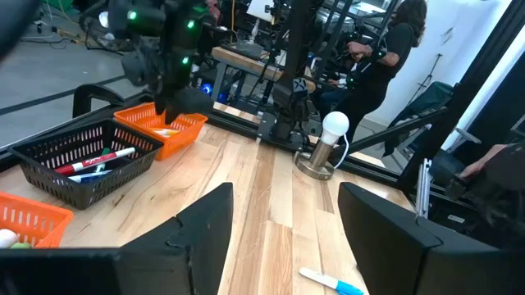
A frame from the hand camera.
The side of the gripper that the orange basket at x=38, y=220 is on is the left.
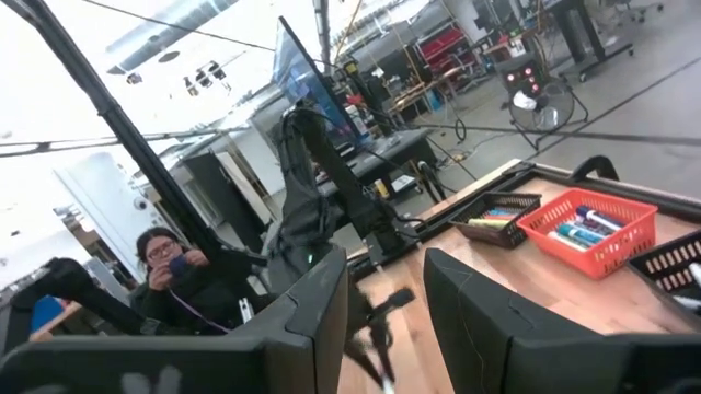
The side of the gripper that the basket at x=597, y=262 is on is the right.
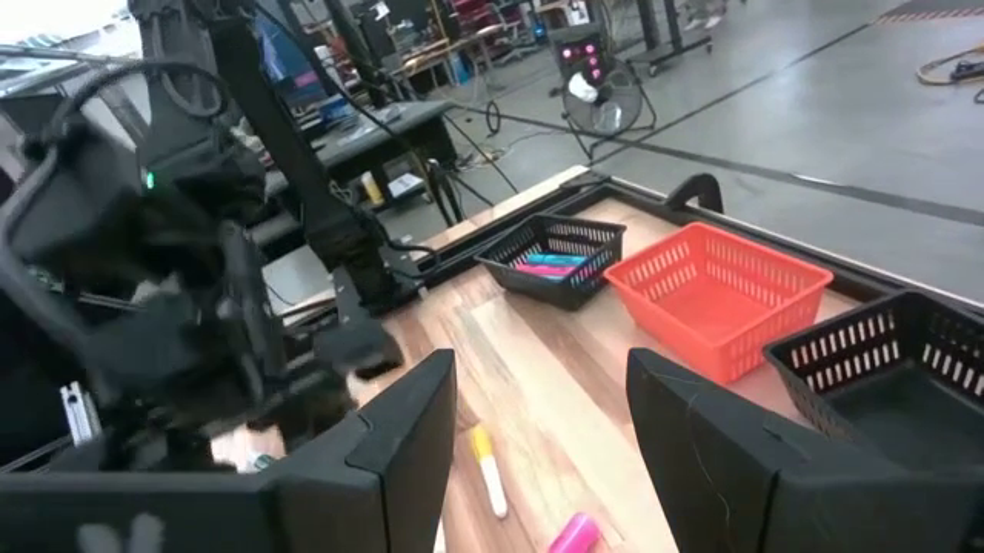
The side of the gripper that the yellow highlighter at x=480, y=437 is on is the left.
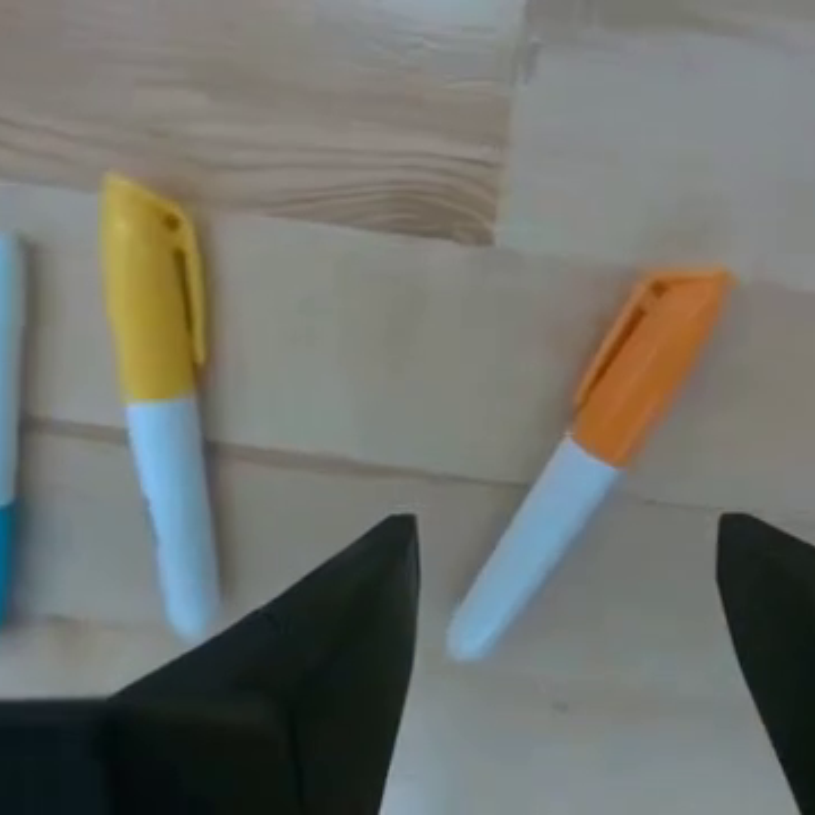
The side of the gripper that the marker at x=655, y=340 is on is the right.
